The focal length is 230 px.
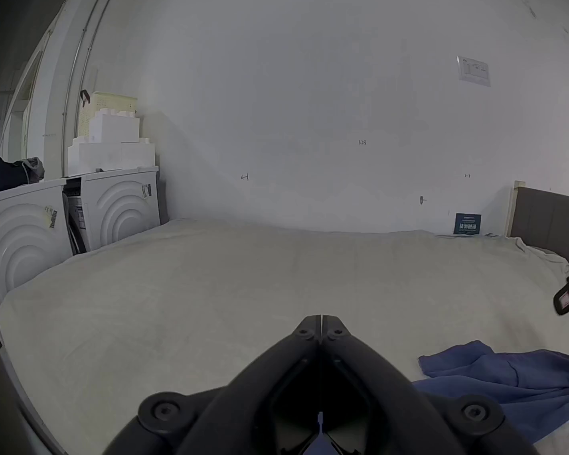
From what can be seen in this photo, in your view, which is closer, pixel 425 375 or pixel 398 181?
pixel 425 375

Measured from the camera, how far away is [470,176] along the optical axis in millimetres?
918

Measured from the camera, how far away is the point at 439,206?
3.319ft

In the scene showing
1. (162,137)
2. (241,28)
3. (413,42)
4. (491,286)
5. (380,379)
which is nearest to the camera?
(380,379)

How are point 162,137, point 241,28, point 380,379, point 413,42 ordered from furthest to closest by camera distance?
point 162,137
point 241,28
point 413,42
point 380,379

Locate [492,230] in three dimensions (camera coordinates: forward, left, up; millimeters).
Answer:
(937, -1200, -30)

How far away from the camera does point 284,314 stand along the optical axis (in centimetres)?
47.9

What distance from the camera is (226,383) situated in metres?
0.30

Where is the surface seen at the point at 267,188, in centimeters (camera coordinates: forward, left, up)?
(124.6, 9.7, 21.8)

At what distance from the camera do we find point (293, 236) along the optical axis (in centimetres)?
104.1

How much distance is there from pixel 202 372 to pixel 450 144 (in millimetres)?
1352

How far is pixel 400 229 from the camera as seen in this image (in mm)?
1101

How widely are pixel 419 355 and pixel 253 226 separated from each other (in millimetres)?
1000

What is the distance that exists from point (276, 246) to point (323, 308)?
1.459 feet

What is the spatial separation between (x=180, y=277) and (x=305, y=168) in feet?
2.69

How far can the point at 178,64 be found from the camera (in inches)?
46.98

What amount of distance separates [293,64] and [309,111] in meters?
0.30

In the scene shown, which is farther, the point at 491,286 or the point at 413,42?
the point at 413,42

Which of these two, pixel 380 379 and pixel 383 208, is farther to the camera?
pixel 383 208

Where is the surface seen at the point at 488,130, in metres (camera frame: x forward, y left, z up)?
(0.815, -1.102, 0.539)

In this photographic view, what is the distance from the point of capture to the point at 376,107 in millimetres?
980

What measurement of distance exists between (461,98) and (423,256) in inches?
36.33

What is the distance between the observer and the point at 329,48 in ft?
3.11
